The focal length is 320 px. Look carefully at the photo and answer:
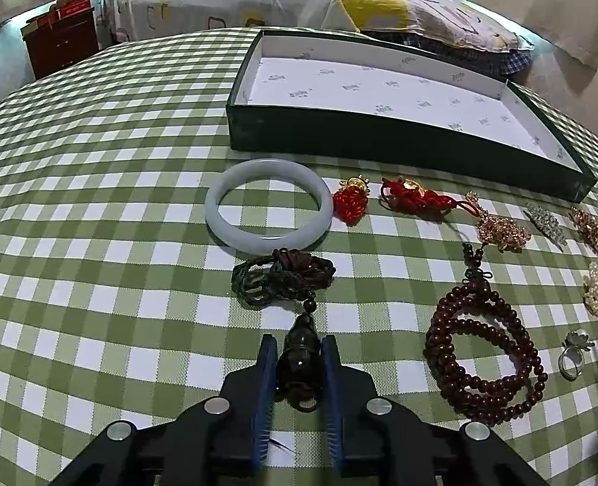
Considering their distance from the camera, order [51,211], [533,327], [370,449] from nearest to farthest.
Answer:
1. [370,449]
2. [533,327]
3. [51,211]

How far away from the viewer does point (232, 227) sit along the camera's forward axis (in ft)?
0.508

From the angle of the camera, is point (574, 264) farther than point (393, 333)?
Yes

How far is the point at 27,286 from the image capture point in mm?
129

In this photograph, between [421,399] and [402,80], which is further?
[402,80]

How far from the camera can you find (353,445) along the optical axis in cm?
6.0

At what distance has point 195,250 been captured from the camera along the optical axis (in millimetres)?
154

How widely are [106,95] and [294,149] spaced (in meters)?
0.229

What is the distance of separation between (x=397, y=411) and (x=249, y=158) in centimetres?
17.4

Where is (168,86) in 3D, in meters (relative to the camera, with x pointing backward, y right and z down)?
(-0.273, -0.129, -0.158)

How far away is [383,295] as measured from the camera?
0.146 metres

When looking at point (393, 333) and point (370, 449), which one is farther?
point (393, 333)

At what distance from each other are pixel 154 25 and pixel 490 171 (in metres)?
1.339

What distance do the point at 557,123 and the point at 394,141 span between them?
429 millimetres

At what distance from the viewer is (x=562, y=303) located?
0.497ft

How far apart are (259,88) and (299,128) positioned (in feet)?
0.364

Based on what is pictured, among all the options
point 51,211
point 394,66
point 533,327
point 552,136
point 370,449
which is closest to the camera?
point 370,449

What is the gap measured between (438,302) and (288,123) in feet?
0.438

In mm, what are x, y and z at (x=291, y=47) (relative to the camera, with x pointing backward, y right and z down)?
(-321, -8, -226)

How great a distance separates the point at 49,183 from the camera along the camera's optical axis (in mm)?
180

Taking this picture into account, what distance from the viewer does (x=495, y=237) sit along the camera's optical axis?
175 millimetres

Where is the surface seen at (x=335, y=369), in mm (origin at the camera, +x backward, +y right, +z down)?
(-93, 11, 39)

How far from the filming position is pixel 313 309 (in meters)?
0.134
